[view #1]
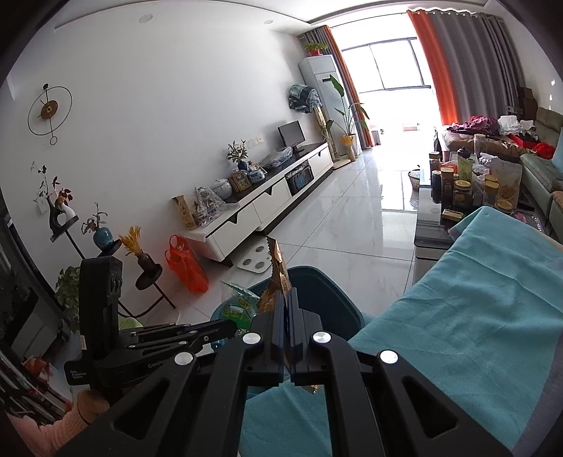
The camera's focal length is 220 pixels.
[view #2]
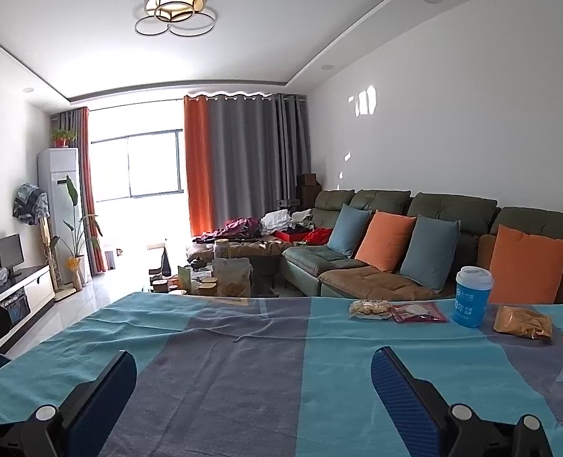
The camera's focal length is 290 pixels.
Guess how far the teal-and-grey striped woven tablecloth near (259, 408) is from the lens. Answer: 0.2 m.
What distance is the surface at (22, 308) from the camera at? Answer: 1.6 m.
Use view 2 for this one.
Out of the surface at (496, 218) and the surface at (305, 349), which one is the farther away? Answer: The surface at (496, 218).
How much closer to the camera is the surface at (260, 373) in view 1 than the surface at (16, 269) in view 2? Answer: 1.9 m.
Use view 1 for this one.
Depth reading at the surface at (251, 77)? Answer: 2.0 m.
